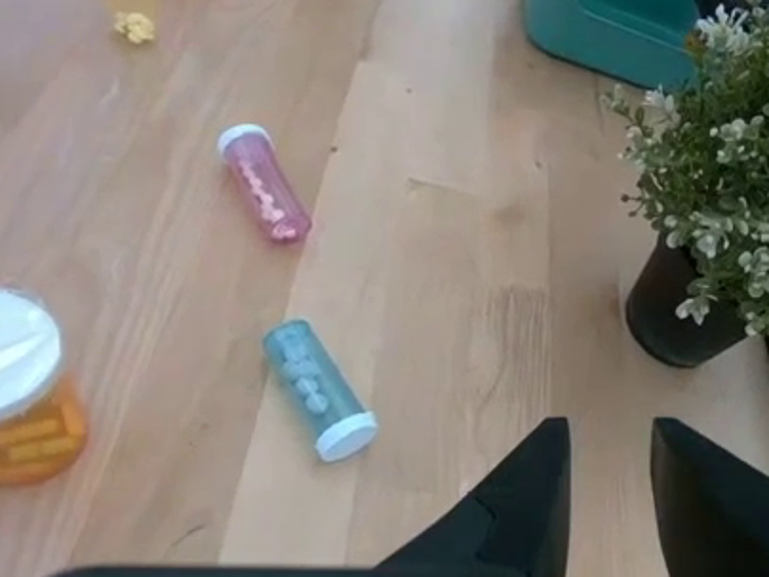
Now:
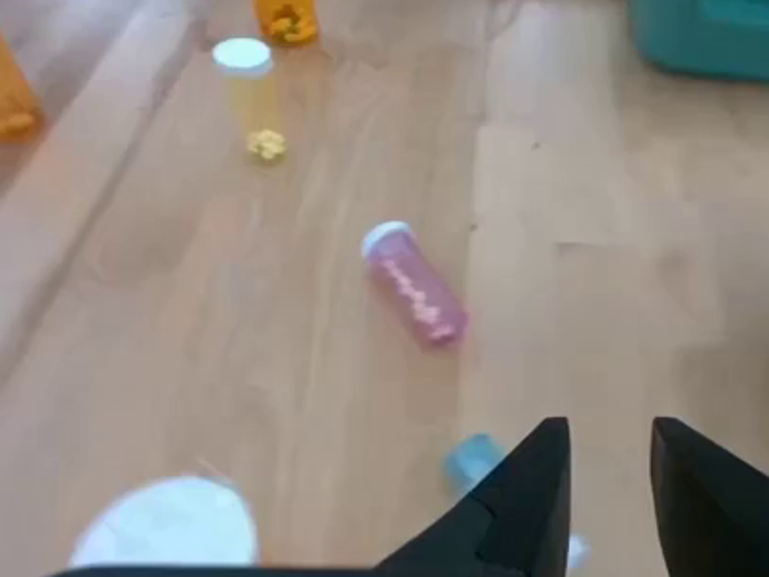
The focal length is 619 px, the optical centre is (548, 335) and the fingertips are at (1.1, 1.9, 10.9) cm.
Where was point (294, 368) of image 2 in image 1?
[130, 238]
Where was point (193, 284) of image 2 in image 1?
[30, 144]
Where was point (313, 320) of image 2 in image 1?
[157, 200]
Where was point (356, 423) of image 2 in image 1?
[185, 296]
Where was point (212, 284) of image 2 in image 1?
[53, 147]
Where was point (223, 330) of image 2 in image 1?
[59, 191]
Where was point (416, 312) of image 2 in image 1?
[262, 211]
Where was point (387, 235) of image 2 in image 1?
[245, 136]
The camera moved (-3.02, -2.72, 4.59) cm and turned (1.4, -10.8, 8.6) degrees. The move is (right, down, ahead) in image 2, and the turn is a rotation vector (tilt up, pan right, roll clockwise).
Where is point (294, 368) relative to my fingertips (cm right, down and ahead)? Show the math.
In image 1: (130, 238)
Lens distortion: small
With the camera's turn undone = (130, 238) rotated by (-1.4, 10.8, -8.6) degrees = (275, 311)
Disparity in y = 311 − 368 = -57 px
Pixels from centre = 311 − 335 = -24 px
Depth = (focal length × move down − pixels from centre × move ahead) ÷ disparity = (619 × (-2.72) − (-24) × 4.59) ÷ (-57) = (-1683.68 − (-110.16)) ÷ (-57) = -1573.52 ÷ (-57) = 27.6 cm
Right of the camera = (x − centre x) × depth ÷ focal length = (294 − 548) × 27.6 ÷ 619 = -11.3 cm
Down from the camera = (y − centre y) × depth ÷ focal length = (368 − 335) × 27.6 ÷ 619 = 1.5 cm
From the fingertips = (right, down, depth) − fingertips = (-11.3, 1.5, 27.6) − (1.1, 1.9, 10.9) = (-12.4, -0.4, 16.7) cm
Between the fingers? no
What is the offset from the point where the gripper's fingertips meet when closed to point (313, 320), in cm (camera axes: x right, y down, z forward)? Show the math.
In image 1: (157, 200)
Lens distortion: small
With the camera's turn undone = (157, 200) rotated by (-1.4, 10.8, -8.6) degrees = (293, 273)
Disparity in y = 273 − 320 = -47 px
Pixels from centre = 273 − 335 = -62 px
Depth = (focal length × move down − pixels from centre × move ahead) ÷ disparity = (619 × (-2.72) − (-62) × 4.59) ÷ (-47) = (-1683.68 − (-284.58)) ÷ (-47) = -1399.1 ÷ (-47) = 29.8 cm
Right of the camera = (x − centre x) × depth ÷ focal length = (313 − 548) × 29.8 ÷ 619 = -11.3 cm
Down from the camera = (y − centre y) × depth ÷ focal length = (320 − 335) × 29.8 ÷ 619 = -0.7 cm
From the fingertips = (right, down, depth) − fingertips = (-11.3, -0.7, 29.8) − (1.1, 1.9, 10.9) = (-12.4, -2.6, 18.9) cm
Between the fingers? no
